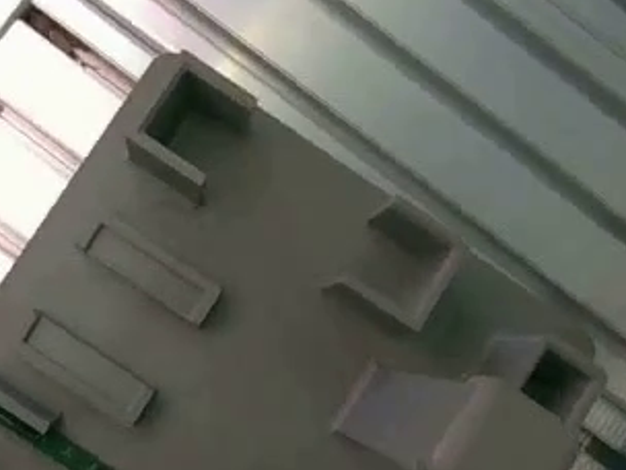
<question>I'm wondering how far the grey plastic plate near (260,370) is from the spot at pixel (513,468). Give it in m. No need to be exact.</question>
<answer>0.14 m</answer>
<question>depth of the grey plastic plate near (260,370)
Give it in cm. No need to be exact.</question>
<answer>32 cm</answer>
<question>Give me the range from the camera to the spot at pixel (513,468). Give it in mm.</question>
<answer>196 mm</answer>
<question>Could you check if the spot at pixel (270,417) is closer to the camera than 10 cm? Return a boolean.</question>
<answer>false</answer>
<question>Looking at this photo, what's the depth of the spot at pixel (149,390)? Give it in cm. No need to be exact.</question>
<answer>30 cm</answer>
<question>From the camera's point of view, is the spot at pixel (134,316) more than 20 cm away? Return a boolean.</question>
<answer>true</answer>
